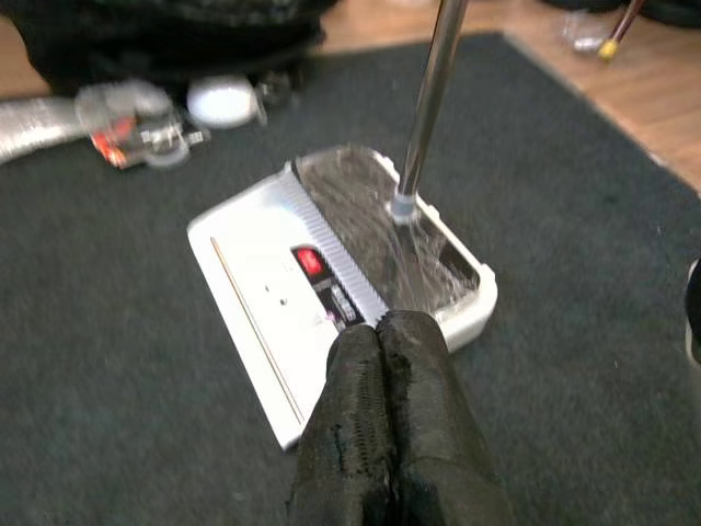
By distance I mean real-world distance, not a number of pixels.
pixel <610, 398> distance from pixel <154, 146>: 59.8 cm
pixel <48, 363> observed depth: 40.6 cm
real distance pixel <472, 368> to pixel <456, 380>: 37.8 cm
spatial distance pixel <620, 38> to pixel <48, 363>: 99.7 cm
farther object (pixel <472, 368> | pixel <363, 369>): pixel <472, 368>
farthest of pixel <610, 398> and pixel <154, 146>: pixel <154, 146>
